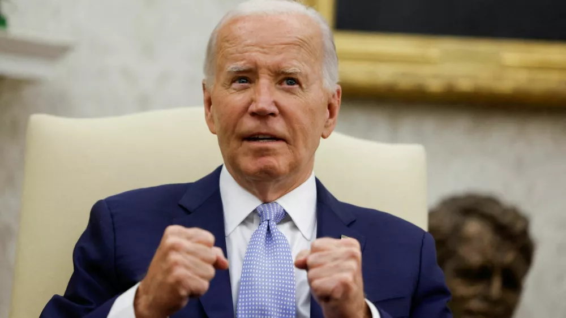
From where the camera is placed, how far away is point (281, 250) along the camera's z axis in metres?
2.88

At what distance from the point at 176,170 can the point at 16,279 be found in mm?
493

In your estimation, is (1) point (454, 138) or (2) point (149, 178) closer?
(2) point (149, 178)

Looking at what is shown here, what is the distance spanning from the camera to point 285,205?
3.11 metres

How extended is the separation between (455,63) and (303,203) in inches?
87.0

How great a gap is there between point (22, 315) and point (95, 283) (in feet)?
1.30

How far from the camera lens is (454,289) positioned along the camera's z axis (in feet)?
14.8

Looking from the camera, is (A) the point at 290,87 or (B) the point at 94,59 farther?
(B) the point at 94,59

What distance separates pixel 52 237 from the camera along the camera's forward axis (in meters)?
3.21

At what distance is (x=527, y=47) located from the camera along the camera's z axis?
5289 mm

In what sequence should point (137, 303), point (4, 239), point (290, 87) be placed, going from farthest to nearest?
point (4, 239)
point (290, 87)
point (137, 303)

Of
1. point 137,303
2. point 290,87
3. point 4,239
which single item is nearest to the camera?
point 137,303

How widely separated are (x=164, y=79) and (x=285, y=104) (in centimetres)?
241

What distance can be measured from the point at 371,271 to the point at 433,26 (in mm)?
2377

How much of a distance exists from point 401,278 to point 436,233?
1.57 metres

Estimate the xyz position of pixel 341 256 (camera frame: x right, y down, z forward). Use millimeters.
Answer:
(97, 164, 2426)

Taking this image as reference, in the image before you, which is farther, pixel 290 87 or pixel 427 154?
pixel 427 154

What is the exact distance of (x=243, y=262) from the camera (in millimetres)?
2918

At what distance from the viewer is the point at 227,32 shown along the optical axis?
3078 mm

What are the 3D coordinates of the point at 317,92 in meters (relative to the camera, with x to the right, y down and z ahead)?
(0.07, -0.14, 3.10)

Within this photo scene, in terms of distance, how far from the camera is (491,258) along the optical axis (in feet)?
14.9

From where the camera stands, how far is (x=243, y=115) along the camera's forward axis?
2.93 m

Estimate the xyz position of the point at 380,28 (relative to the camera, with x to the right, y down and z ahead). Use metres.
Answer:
(0.36, -0.48, 5.28)
